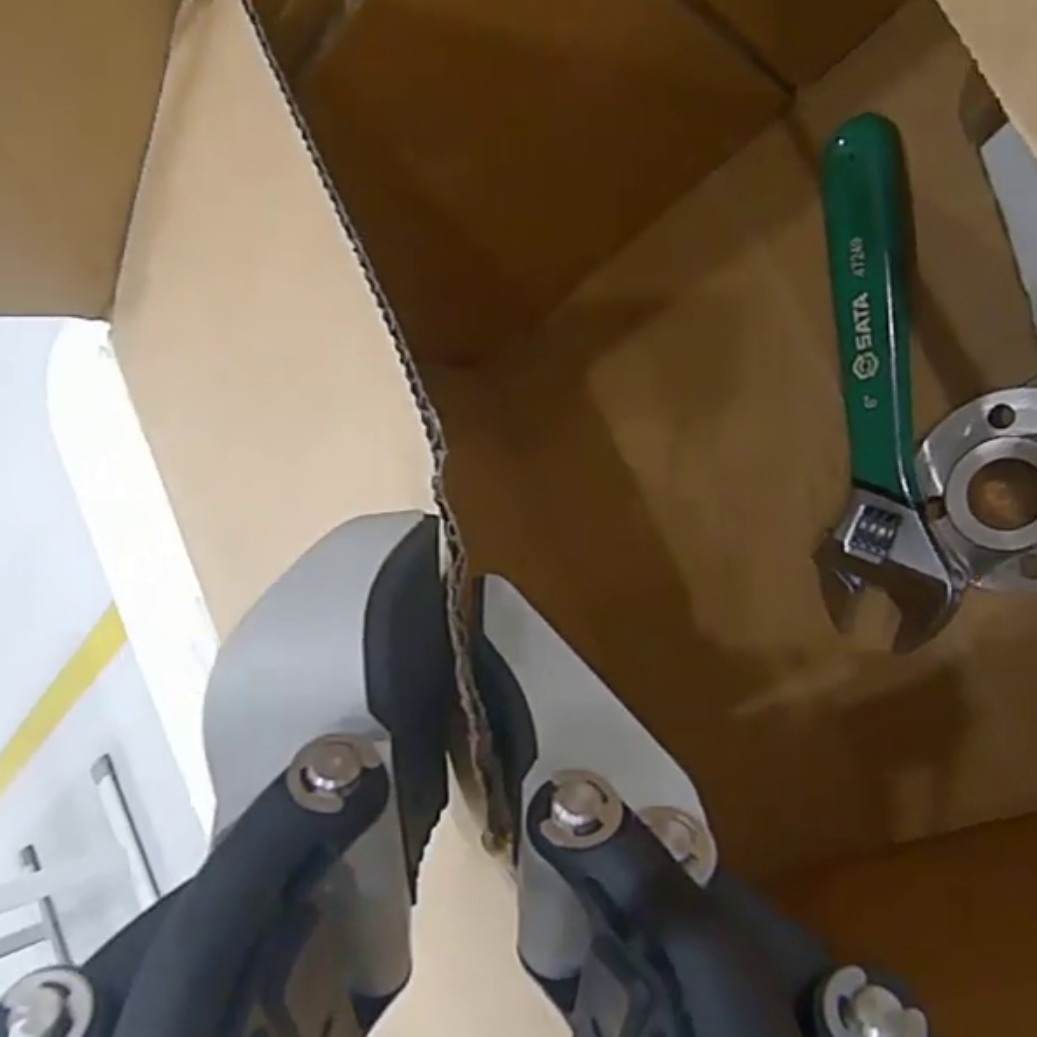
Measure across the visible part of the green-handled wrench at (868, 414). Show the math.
Physical size ≈ 15.3 cm
Edges: (827, 143), (905, 651)
Size in pixels = √((905 - 827)² + (651 - 143)²) = 514 px
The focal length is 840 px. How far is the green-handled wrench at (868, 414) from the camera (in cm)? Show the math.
Depth = focal length · physical size / size in pixels = 840 · 15.3 / 514 = 25.0 cm
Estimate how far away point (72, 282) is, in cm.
19.3
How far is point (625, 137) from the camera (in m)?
0.233
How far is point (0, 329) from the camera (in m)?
2.044
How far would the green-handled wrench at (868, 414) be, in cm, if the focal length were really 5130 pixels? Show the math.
Depth = focal length · physical size / size in pixels = 5130 · 15.3 / 514 = 152.7 cm
